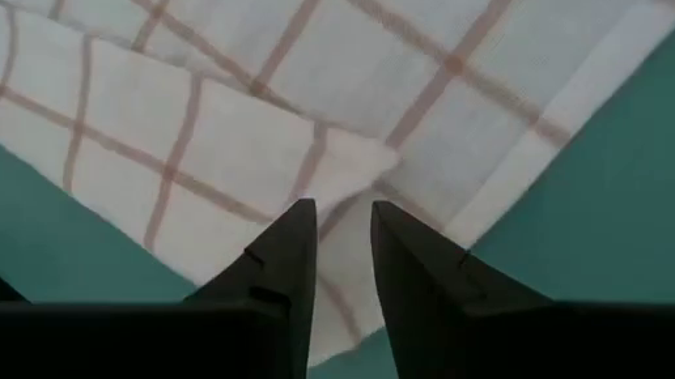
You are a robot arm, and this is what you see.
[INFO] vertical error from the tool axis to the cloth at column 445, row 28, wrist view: Up 4cm.
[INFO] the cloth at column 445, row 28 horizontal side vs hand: Right.
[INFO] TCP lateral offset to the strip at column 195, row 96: Left 6cm.
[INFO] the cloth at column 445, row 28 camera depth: 16cm.
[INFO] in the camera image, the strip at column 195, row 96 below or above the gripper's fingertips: Above.
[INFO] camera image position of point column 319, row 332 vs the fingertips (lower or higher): Lower.
